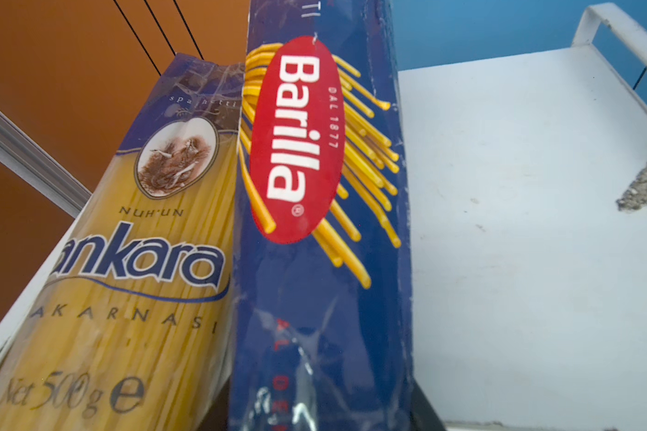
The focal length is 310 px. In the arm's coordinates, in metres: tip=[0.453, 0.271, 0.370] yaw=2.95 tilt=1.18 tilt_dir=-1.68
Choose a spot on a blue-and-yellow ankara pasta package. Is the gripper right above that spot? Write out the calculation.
Blue-and-yellow ankara pasta package: at (134, 287)
Going straight down, the gripper lands at: (340, 390)
Error right in the image ≈ -0.073 m
Error up in the image ≈ 0.029 m
Image right, in the arm's axes = (cos(yaw), sin(yaw)) = (cos(2.95), sin(2.95)) = (-0.982, 0.190)
Image up, in the arm's axes = (-sin(yaw), cos(yaw)) = (-0.190, -0.982)
Move = error right × image right + error up × image up = -0.073 × (-0.982, 0.190) + 0.029 × (-0.190, -0.982) = (0.066, -0.042) m
Goal = tip + move = (0.453, 0.271) + (0.066, -0.042) = (0.519, 0.229) m
Distance to move = √(0.066² + (-0.042)²) = 0.078 m
Lined up (within 0.02 m)? 0.078 ≥ 0.02, so no
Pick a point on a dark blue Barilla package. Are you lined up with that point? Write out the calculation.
Dark blue Barilla package: at (315, 168)
Going straight down, the gripper lands at: (340, 390)
Error right in the image ≈ 0.006 m (measured parallel to the ground, though from here the point appears left of the landing spot)
Error up in the image ≈ 0.035 m
Image right, in the arm's axes = (cos(yaw), sin(yaw)) = (cos(2.95), sin(2.95)) = (-0.982, 0.190)
Image up, in the arm's axes = (-sin(yaw), cos(yaw)) = (-0.190, -0.982)
Move = error right × image right + error up × image up = 0.006 × (-0.982, 0.190) + 0.035 × (-0.190, -0.982) = (-0.013, -0.033) m
Goal = tip + move = (0.453, 0.271) + (-0.013, -0.033) = (0.440, 0.238) m
Distance to move = √((-0.013)² + (-0.033)²) = 0.035 m
Lined up (within 0.02 m)? 0.035 ≥ 0.02, so no
